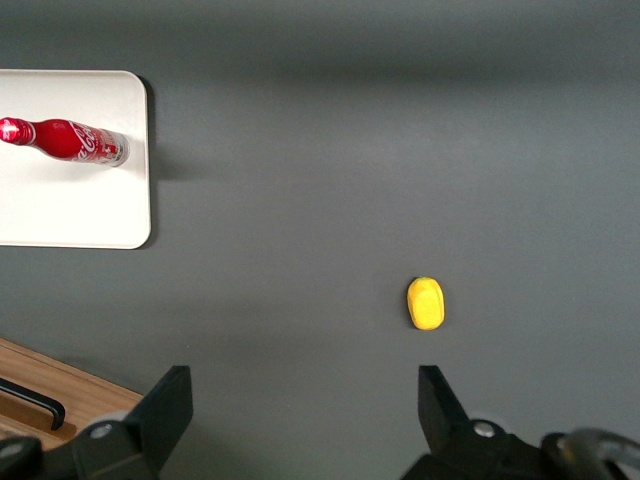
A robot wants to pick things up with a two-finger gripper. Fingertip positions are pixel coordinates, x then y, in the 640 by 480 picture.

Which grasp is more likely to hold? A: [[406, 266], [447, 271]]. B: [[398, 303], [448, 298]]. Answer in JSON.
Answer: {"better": "B", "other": "misses"}

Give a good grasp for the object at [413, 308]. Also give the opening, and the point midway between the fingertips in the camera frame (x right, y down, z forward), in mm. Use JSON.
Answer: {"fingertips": [[400, 301], [446, 300]], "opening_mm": 70, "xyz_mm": [150, 92, 586]}

